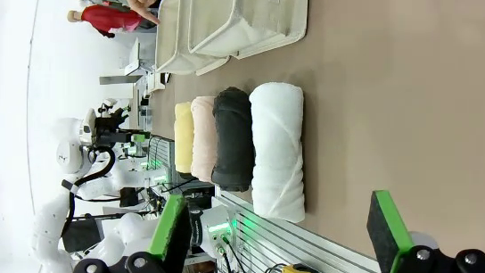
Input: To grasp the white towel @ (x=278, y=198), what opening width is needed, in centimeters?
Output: Maybe 6.9 centimeters.
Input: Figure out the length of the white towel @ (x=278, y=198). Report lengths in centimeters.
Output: Probably 20.5 centimeters.
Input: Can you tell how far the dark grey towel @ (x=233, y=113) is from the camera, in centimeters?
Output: Looks like 63.1 centimeters.
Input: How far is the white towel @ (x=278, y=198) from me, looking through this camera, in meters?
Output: Depth: 0.465 meters.
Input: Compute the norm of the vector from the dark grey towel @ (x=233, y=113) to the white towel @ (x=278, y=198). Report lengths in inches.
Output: About 9.0 inches.
